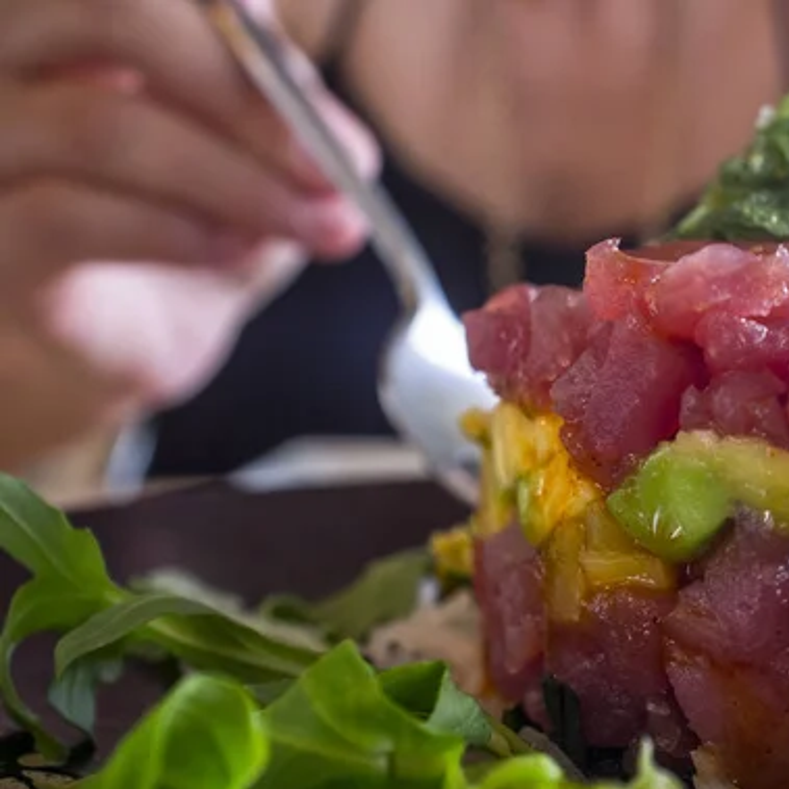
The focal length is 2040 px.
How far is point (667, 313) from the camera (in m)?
0.204
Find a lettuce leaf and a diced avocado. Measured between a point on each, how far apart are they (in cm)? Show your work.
Lettuce leaf: pixel (365, 735), depth ≈ 18.5 cm
Diced avocado: pixel (717, 486), depth ≈ 20.1 cm
Difference in the image plane ≈ 3.9 cm
Depth difference = 20.1 − 18.5 = 1.6 cm
Straight-line distance = √(difference in the image plane² + depth difference²) = √(3.9² + 1.6²) = 4.2 cm
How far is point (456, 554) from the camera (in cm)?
29.2
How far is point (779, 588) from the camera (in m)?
0.199
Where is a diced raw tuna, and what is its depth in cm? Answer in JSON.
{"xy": [760, 594], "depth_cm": 19.9}
